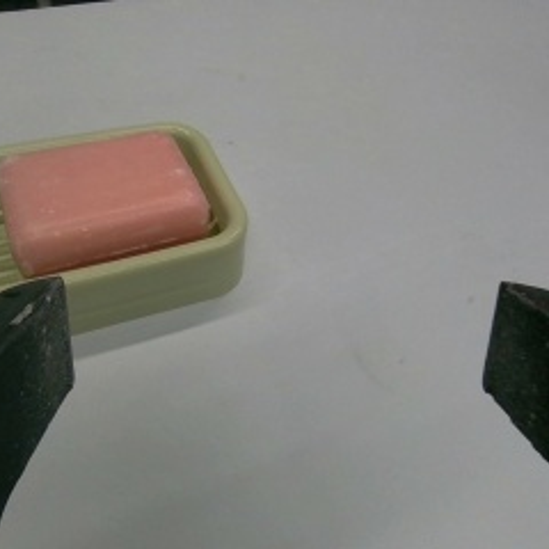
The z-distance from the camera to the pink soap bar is 7.5 in.
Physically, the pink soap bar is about 2.9 in in length.
